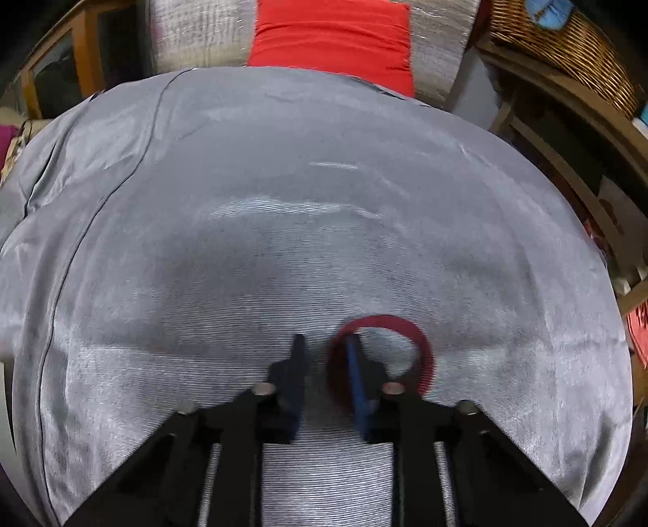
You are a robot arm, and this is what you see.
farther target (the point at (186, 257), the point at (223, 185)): point at (223, 185)
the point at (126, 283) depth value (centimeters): 13
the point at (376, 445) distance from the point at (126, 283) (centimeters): 18
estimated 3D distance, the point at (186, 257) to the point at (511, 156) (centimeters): 51
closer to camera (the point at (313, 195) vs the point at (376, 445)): point at (376, 445)
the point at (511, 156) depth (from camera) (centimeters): 32
